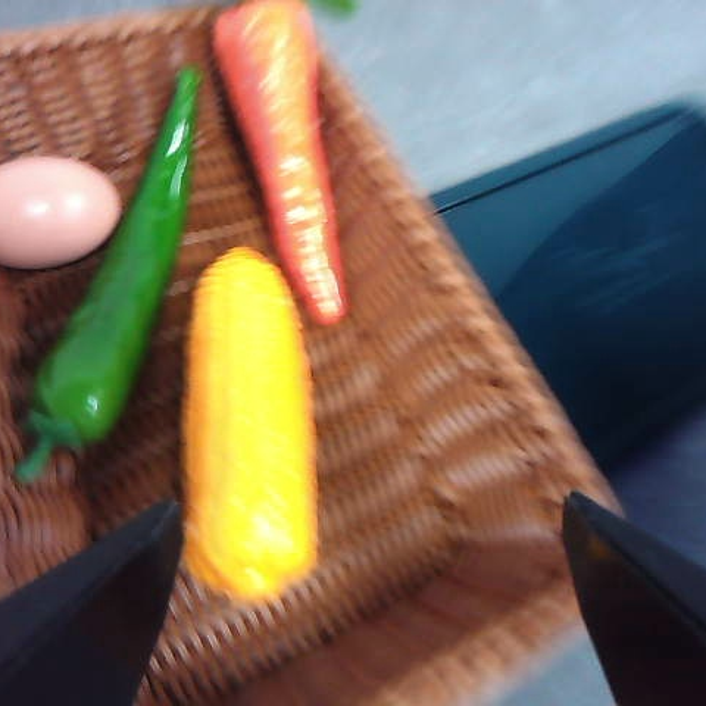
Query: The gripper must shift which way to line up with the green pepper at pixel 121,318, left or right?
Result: Left
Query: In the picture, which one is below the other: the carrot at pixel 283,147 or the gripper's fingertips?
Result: The gripper's fingertips
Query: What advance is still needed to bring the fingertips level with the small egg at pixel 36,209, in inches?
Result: 6.3 inches
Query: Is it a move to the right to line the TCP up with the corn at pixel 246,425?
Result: No
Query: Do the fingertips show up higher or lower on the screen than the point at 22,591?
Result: Higher
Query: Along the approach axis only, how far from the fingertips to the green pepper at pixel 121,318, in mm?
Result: 141 millimetres
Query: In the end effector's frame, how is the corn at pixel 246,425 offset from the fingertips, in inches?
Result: Left by 1.8 inches; down by 1.3 inches; forward by 4.0 inches
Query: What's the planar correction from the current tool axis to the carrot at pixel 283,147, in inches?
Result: Left by 1.6 inches; up by 2.1 inches
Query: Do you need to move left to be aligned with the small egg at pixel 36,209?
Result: Yes
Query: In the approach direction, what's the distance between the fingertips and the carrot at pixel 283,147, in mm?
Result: 197 millimetres
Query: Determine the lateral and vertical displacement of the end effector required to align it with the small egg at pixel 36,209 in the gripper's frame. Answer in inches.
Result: Left by 5.2 inches; up by 1.3 inches
